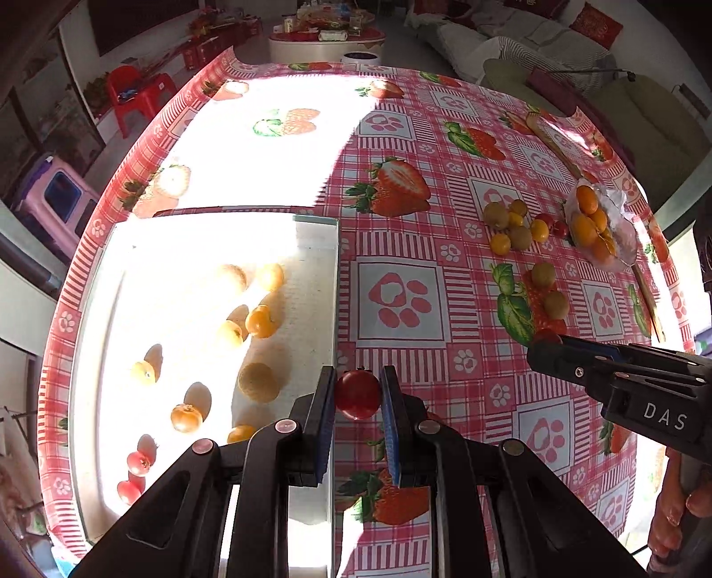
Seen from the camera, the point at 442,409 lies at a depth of 0.176 m.
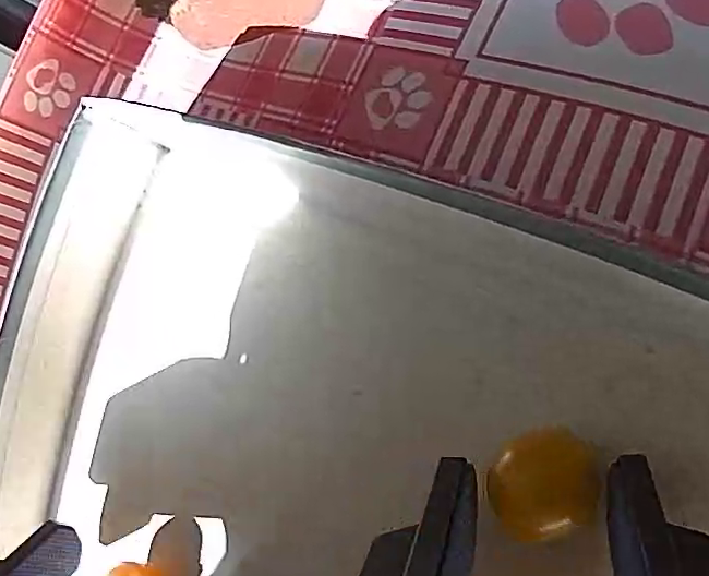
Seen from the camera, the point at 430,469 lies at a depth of 0.137 m.
